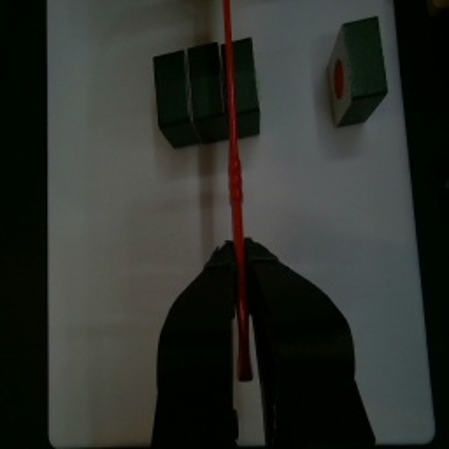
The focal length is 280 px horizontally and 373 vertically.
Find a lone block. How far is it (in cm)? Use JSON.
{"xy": [356, 71], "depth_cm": 16.2}
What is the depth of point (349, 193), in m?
0.192
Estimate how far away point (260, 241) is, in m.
0.197
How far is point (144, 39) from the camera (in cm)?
21.6
